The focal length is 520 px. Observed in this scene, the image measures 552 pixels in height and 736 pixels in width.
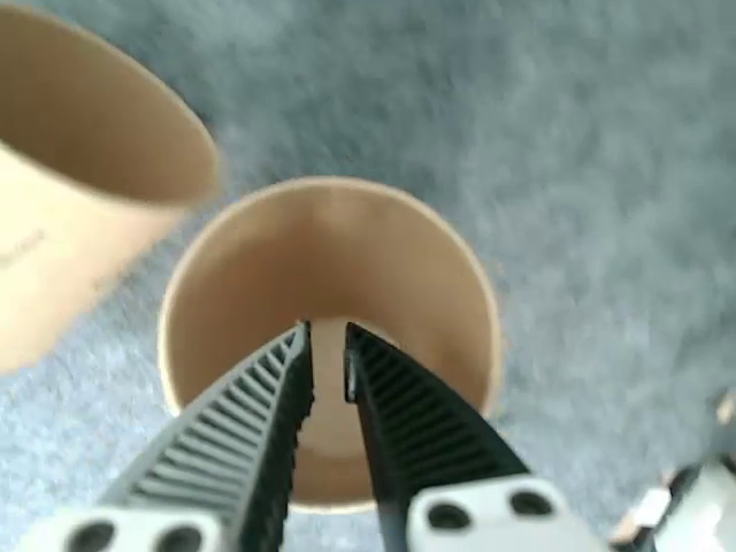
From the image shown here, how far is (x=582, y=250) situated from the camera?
196 millimetres

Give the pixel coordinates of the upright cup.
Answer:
[380,252]

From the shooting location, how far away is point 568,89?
0.179 meters

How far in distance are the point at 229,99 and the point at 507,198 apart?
0.353 feet

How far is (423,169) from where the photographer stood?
7.55 inches

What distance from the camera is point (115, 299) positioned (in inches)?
7.36

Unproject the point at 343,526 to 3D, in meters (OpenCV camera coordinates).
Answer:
(-0.006, 0.115, 0.240)

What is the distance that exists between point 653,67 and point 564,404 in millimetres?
131

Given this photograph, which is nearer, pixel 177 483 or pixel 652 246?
pixel 177 483

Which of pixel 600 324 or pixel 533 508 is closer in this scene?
pixel 533 508

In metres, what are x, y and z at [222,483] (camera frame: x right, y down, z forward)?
(-0.021, 0.033, 0.083)

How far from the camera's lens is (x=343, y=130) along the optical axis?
0.191 m

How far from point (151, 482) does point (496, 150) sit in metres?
0.154

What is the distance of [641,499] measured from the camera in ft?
0.771

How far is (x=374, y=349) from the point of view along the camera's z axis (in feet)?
0.394

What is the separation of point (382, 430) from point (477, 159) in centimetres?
12.3

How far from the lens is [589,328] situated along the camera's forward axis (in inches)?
8.12
